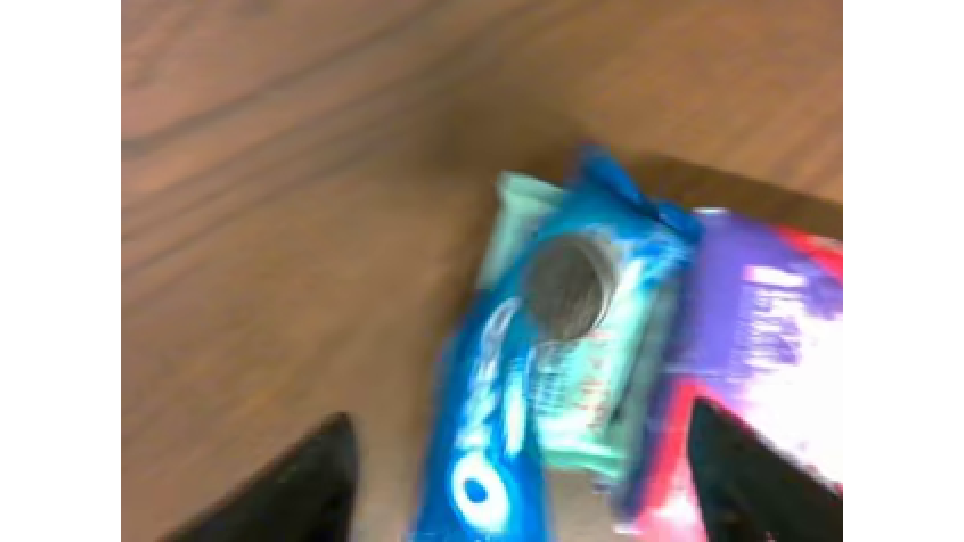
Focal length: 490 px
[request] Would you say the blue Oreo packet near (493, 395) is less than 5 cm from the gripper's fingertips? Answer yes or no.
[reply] No.
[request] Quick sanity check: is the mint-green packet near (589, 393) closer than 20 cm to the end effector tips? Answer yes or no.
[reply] Yes.
